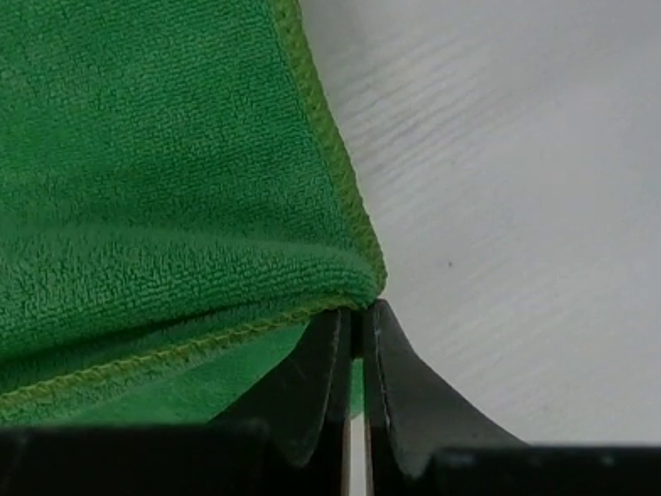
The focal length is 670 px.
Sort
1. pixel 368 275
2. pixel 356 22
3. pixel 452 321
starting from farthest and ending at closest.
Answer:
pixel 452 321, pixel 356 22, pixel 368 275

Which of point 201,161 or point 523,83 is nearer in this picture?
point 201,161

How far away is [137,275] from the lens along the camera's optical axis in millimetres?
152

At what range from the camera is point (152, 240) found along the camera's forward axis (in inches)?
6.18

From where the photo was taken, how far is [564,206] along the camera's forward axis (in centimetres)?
20.0

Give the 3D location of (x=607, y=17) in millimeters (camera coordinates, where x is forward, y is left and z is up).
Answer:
(177, -77, 64)

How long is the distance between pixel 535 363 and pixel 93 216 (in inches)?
5.85

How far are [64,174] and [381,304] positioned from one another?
0.271 feet

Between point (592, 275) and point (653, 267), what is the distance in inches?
0.85

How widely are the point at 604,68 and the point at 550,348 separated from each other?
0.093 meters

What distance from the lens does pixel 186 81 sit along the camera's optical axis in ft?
0.509

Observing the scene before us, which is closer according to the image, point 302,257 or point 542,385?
point 302,257

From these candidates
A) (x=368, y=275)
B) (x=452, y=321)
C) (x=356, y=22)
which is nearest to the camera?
(x=368, y=275)

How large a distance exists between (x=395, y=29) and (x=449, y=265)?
0.239 ft

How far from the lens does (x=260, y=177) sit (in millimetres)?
160

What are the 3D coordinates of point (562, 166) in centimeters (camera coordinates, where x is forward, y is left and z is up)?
(19.4, -6.9, 2.4)

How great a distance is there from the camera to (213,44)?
0.153 m

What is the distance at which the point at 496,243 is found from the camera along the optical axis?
20.2 centimetres

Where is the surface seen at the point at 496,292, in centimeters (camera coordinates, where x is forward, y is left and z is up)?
(21.0, -5.3, -1.4)

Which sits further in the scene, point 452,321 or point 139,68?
point 452,321

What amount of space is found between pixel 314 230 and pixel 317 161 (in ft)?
0.055

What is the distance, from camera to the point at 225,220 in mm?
161

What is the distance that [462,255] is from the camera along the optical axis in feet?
0.665
